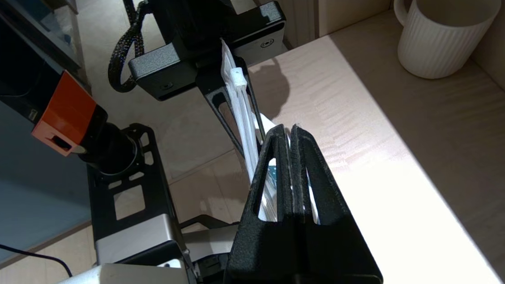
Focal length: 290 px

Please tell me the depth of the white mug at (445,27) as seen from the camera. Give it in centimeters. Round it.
31 centimetres
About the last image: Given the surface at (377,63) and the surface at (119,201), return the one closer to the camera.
The surface at (377,63)
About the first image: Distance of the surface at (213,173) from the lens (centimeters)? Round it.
123 centimetres
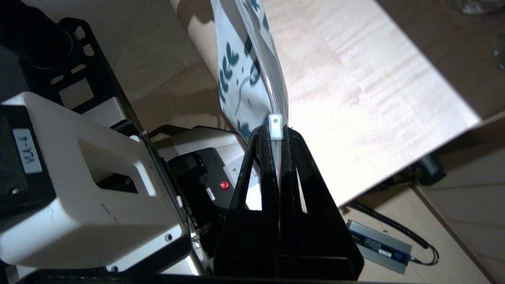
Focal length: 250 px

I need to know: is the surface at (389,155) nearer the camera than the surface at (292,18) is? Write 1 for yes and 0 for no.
1
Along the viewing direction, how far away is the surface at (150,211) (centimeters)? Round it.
33 centimetres
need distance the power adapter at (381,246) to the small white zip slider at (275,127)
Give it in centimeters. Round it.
93 centimetres
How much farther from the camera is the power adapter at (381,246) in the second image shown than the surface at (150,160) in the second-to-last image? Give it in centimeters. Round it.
27 centimetres
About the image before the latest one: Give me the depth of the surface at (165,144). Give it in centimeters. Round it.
137 centimetres
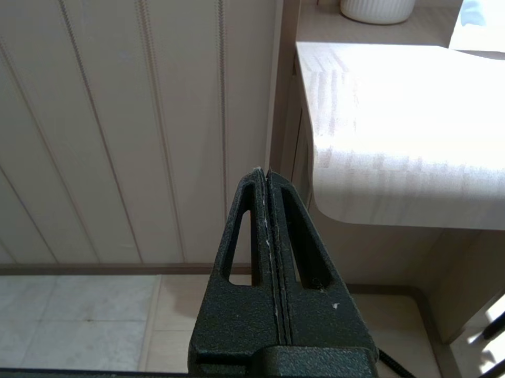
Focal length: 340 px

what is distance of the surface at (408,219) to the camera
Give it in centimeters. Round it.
29 centimetres
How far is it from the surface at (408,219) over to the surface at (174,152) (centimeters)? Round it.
56 centimetres
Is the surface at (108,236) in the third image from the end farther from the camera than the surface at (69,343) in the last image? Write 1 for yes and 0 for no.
0
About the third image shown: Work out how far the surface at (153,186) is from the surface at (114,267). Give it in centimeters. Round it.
39 centimetres
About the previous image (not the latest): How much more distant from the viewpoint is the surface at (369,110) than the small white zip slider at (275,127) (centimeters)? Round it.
14 centimetres
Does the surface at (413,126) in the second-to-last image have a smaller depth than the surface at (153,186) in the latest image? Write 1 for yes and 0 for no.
1
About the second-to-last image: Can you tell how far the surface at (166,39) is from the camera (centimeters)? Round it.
122 centimetres
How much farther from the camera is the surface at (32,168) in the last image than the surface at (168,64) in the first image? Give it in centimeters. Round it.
57 centimetres
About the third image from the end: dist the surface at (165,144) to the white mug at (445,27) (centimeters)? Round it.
124 centimetres
